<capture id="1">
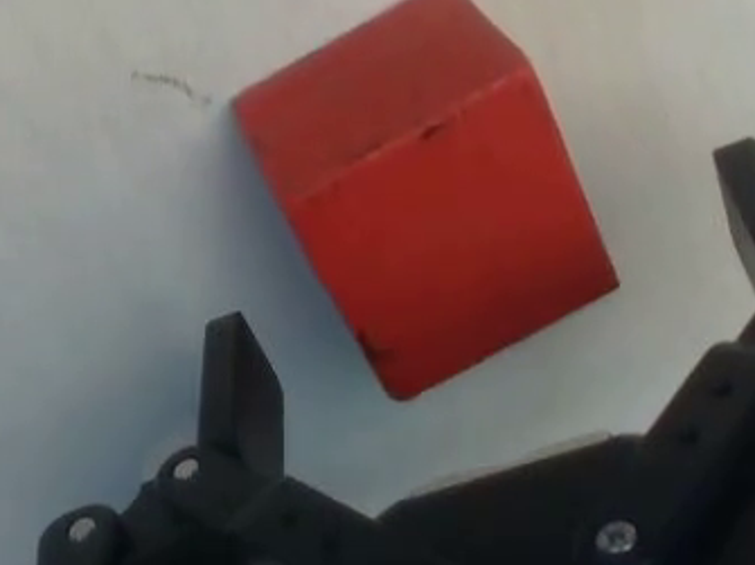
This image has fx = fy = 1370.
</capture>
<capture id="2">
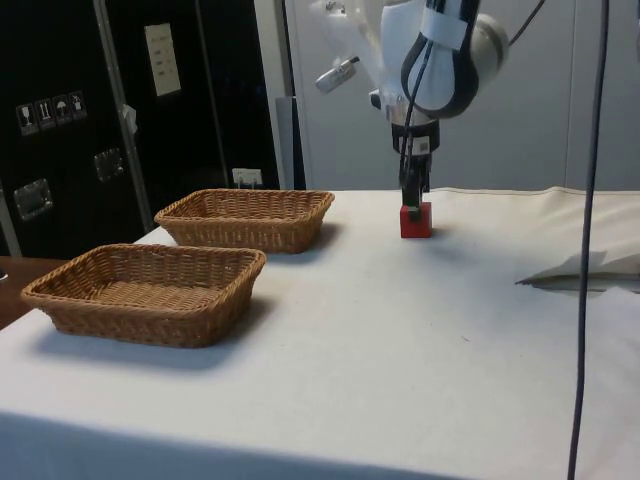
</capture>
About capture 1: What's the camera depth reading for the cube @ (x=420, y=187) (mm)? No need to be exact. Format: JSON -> {"result_mm": 233}
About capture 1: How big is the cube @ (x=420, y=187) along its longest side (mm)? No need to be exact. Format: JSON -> {"result_mm": 67}
